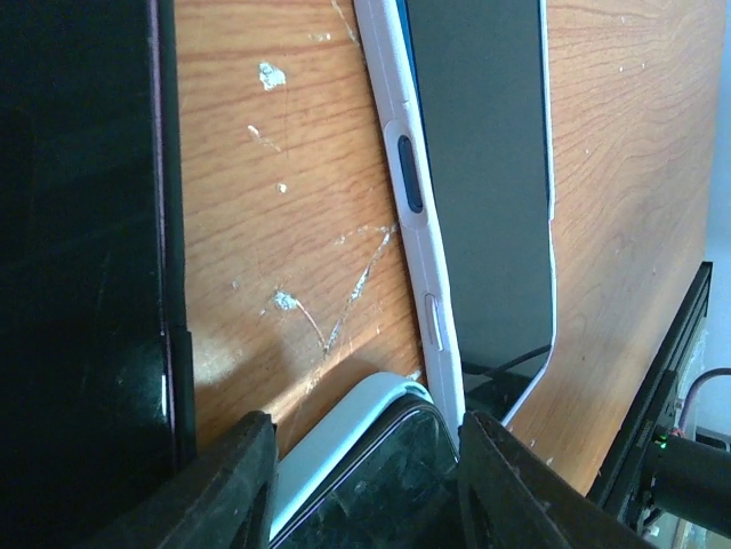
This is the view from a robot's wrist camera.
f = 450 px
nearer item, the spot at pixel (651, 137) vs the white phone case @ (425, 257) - the white phone case @ (425, 257)
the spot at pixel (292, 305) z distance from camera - 10.1 cm
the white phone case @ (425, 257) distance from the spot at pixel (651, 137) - 26.4 cm
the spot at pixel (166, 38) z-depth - 6.2 cm
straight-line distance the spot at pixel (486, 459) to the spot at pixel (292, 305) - 5.0 cm
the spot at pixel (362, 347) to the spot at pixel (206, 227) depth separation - 3.6 cm
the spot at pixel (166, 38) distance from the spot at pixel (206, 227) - 3.2 cm
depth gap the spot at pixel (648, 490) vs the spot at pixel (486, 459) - 28.0 cm
